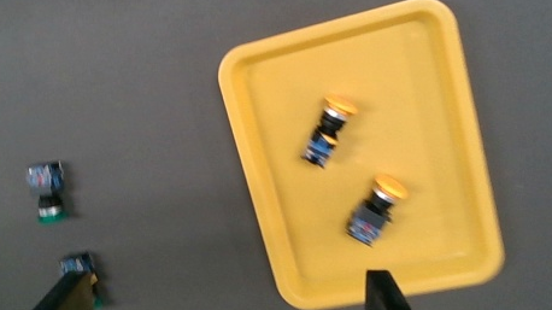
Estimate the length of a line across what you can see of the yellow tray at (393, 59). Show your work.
True size ≈ 26.8 cm
Edge pixels: (248, 186), (478, 133)
Apparent size = √((478 − 248)² + (186 − 133)²) = 236 px
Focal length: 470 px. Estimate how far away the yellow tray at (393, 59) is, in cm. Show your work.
Depth = focal length × true size ÷ apparent size = 470 × 26.8 ÷ 236 = 53.4 cm
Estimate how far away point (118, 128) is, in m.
0.606
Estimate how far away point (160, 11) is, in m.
0.567
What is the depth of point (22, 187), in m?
0.648
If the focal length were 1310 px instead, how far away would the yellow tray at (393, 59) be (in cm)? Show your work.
Depth = focal length × true size ÷ apparent size = 1310 × 26.8 ÷ 236 = 148.8 cm
